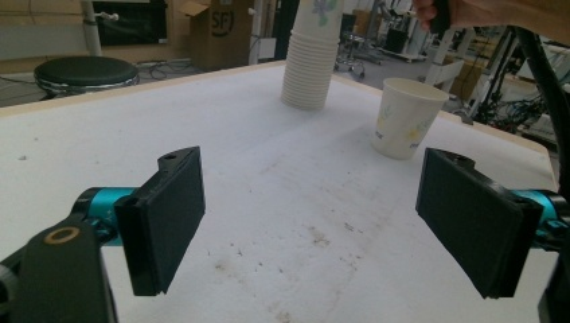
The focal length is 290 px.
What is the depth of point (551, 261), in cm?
24.3
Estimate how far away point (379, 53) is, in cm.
401.1
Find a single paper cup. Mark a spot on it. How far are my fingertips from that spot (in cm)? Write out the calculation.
Where the fingertips would meet: pixel (309, 180), depth ≈ 11.4 cm
Single paper cup: pixel (408, 116), depth ≈ 32.1 cm
Forward = object depth − fingertip depth = 32.1 − 11.4 = 20.7 cm
Right of the fingertips ≈ 12.6 cm
Down from the fingertips ≈ -5.7 cm
Distance = √(forward² + right² + down²) = √(20.7² + 12.6² + (-5.7)²) = 24.9 cm
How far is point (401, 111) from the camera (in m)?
0.322
